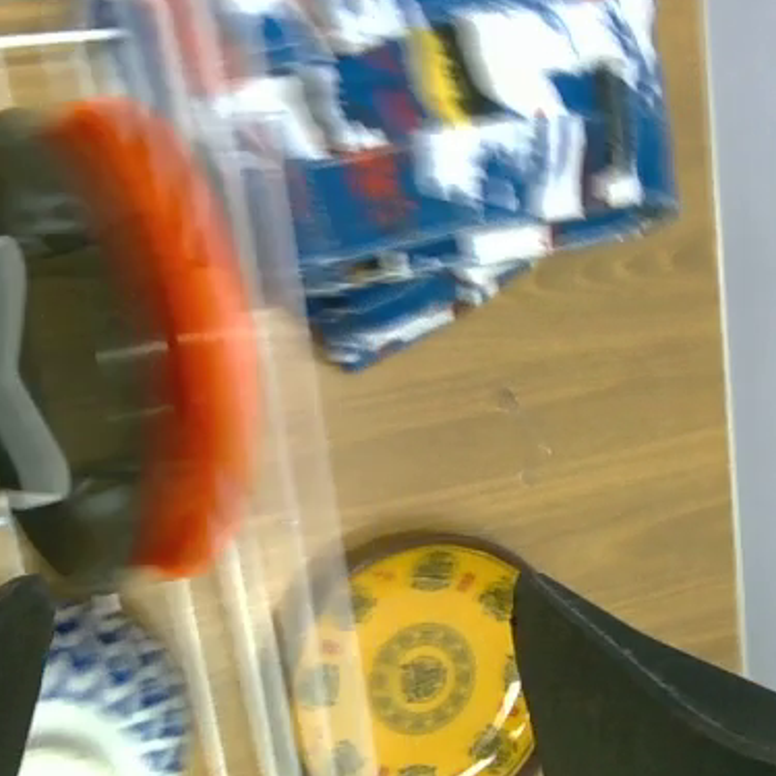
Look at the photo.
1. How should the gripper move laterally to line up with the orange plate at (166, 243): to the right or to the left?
Left.
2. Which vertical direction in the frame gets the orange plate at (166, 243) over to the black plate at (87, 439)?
Down.
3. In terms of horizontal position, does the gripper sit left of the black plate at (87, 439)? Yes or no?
No.
